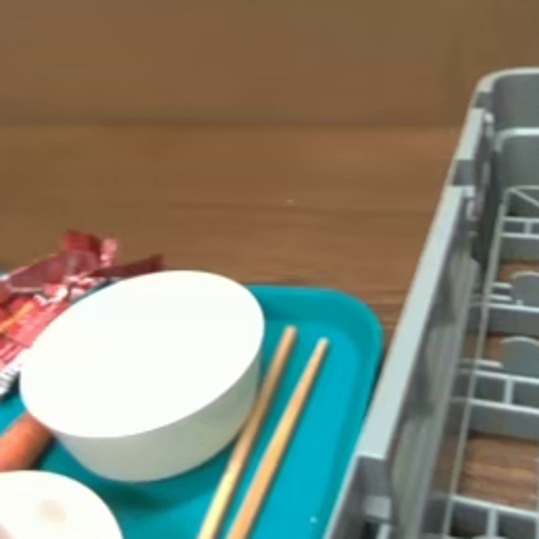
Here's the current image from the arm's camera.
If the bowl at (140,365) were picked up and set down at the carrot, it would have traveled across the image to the left.
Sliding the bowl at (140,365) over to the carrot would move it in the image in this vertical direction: down.
